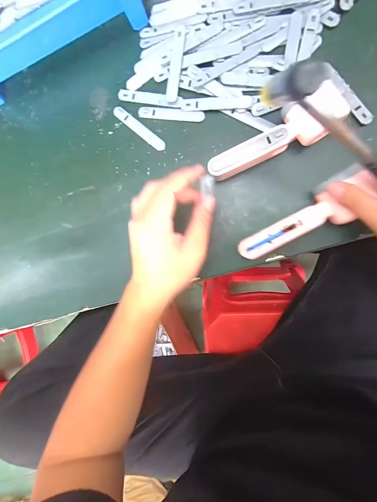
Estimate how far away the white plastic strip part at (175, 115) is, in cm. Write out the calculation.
Edge pixels: (138, 112), (205, 117)
True size ≈ 9.4 cm
Size in the image = sqrt((205 - 138)^2 + (117 - 112)^2) = 67 px
Focal length ≈ 250 px
Distance = focal length * true size / size in the image = 250 * 9.4 / 67 = 35.1 cm
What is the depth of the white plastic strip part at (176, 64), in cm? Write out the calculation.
Edge pixels: (181, 25), (170, 103)
True size ≈ 10.7 cm
Size in the image = sqrt((181 - 170)^2 + (103 - 25)^2) = 79 px
Distance = focal length * true size / size in the image = 250 * 10.7 / 79 = 33.9 cm
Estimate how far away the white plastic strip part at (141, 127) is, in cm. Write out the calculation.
Edge pixels: (113, 108), (164, 149)
True size ≈ 9.4 cm
Size in the image = sqrt((164 - 113)^2 + (149 - 108)^2) = 65 px
Distance = focal length * true size / size in the image = 250 * 9.4 / 65 = 36.2 cm
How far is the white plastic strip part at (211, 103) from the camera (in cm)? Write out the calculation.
Edge pixels: (181, 105), (251, 102)
True size ≈ 9.4 cm
Size in the image = sqrt((251 - 181)^2 + (105 - 102)^2) = 70 px
Distance = focal length * true size / size in the image = 250 * 9.4 / 70 = 33.6 cm
